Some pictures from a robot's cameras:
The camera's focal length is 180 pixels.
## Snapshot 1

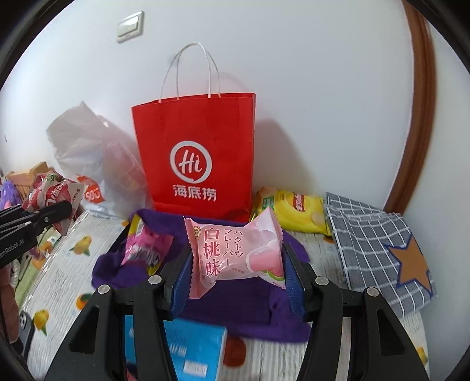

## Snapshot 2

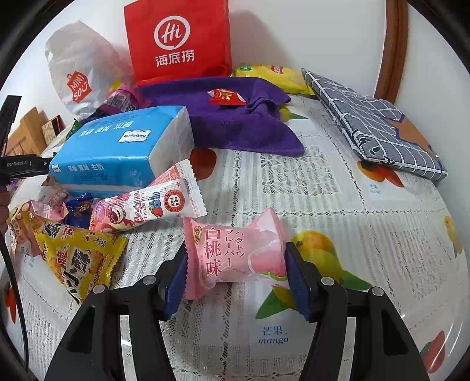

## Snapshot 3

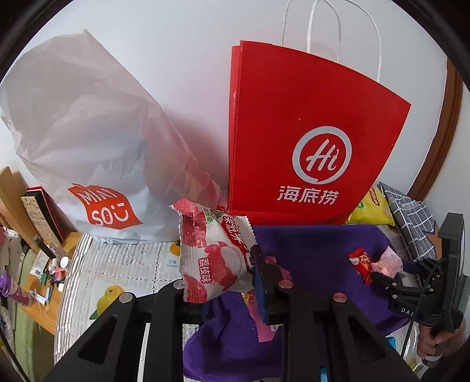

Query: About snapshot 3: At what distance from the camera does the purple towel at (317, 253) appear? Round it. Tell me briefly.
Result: The depth of the purple towel at (317, 253) is 27 centimetres.
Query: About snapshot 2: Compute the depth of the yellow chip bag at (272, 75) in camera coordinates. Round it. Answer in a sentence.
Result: The z-distance from the camera to the yellow chip bag at (272, 75) is 32 centimetres.
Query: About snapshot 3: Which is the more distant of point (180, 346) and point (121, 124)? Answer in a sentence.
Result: Comparing point (180, 346) with point (121, 124), the object at greater depth is point (121, 124).
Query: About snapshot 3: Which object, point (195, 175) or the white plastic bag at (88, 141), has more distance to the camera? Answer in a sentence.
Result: Of point (195, 175) and the white plastic bag at (88, 141), the more remote from the camera is point (195, 175).
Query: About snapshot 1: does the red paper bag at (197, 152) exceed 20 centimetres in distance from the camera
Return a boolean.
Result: True
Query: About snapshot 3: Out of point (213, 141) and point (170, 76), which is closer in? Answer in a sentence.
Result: In the comparison between point (213, 141) and point (170, 76), the closer to the camera is point (170, 76).
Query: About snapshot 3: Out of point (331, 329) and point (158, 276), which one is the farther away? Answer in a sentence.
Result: In terms of distance to the camera, between point (331, 329) and point (158, 276) the larger belongs to point (158, 276).
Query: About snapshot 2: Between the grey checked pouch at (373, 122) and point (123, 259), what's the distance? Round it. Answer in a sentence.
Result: Taking depth into account, the grey checked pouch at (373, 122) and point (123, 259) are 39 centimetres apart.
